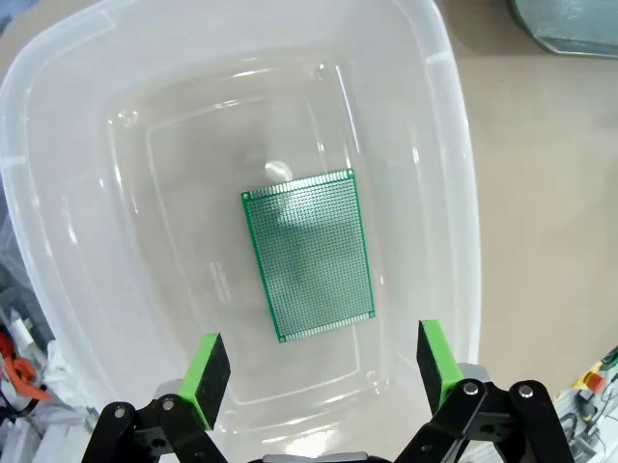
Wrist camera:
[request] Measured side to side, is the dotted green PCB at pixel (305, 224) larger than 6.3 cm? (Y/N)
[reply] Y
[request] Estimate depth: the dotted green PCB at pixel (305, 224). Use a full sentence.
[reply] The dotted green PCB at pixel (305, 224) appears at a camera distance of 248 mm.
